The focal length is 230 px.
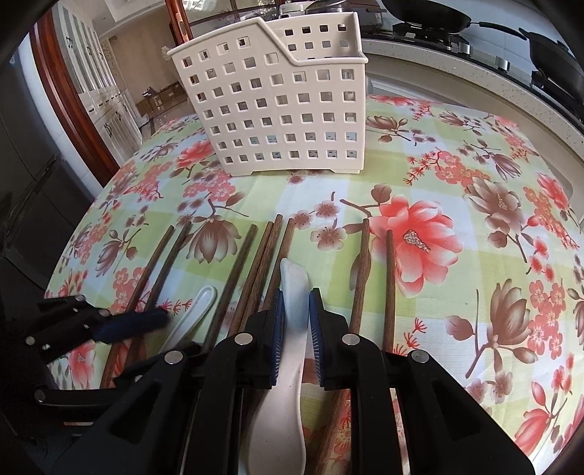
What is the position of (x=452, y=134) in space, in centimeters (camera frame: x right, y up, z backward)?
(21.6, 14.5, -22.5)

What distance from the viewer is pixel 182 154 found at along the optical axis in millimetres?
300

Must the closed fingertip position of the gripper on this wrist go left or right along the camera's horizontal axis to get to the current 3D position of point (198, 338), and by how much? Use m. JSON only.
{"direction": "left", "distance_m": 0.066}

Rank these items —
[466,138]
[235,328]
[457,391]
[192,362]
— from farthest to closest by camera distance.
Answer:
[466,138], [235,328], [192,362], [457,391]

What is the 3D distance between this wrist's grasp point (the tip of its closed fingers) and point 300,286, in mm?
16

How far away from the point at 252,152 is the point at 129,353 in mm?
212

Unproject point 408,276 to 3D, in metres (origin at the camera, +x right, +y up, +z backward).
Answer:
(0.077, -0.023, -0.136)

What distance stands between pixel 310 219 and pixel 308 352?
0.330 feet

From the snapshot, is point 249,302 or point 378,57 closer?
point 249,302

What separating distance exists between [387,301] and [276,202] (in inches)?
4.81

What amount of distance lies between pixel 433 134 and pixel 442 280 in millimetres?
211

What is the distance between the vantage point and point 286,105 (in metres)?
0.152

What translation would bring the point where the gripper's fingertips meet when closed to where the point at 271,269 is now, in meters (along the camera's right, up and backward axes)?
(-0.016, 0.017, -0.028)

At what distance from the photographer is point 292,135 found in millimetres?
177

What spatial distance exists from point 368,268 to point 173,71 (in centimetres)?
630.1

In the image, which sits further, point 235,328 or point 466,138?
point 466,138

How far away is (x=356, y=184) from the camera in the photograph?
0.632 feet

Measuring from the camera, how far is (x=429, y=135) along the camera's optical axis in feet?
0.745

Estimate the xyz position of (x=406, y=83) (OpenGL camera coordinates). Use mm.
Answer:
(281, 394, -405)

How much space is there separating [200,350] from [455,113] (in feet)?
1.525

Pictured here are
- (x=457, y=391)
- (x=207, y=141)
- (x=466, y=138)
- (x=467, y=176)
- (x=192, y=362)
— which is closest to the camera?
(x=457, y=391)

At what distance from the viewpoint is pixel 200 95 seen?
154 mm

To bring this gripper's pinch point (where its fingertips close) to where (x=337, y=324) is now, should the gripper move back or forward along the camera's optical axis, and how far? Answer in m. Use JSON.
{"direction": "back", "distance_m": 0.036}

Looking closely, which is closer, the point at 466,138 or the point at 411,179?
the point at 411,179

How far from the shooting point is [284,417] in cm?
9.6

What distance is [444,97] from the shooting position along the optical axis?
345mm

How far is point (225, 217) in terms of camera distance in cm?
19.6
